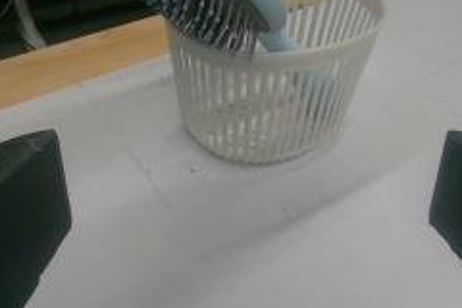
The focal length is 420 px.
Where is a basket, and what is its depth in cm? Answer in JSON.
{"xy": [264, 104], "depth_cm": 24.4}
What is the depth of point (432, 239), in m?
0.257
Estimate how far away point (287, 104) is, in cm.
24.7
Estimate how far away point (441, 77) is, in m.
0.365
